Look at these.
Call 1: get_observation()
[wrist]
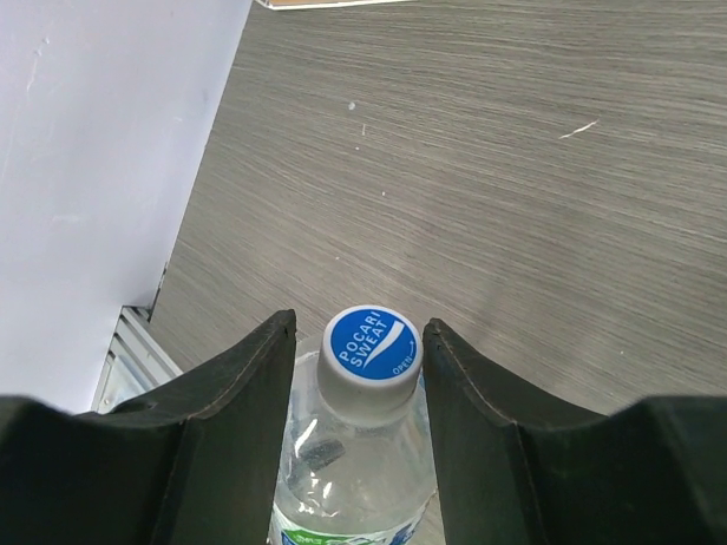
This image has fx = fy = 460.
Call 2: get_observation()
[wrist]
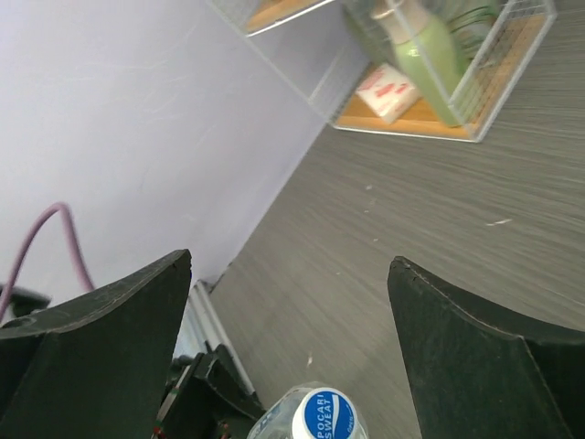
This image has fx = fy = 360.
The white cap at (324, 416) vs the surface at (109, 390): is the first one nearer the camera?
no
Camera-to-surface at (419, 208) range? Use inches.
about 18.5in
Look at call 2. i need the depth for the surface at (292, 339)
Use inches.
about 20.6in
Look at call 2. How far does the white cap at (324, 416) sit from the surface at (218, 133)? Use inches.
about 24.4in
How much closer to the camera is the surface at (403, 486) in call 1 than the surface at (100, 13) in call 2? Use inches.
16.1in
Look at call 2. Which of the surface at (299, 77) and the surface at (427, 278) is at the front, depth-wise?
the surface at (427, 278)
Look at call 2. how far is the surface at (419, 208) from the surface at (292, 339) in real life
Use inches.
about 10.2in
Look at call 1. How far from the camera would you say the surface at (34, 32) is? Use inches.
about 18.3in
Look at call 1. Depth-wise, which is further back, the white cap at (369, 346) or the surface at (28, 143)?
the surface at (28, 143)
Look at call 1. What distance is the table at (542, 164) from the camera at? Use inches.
about 12.4in
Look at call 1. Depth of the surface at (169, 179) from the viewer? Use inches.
about 24.2in
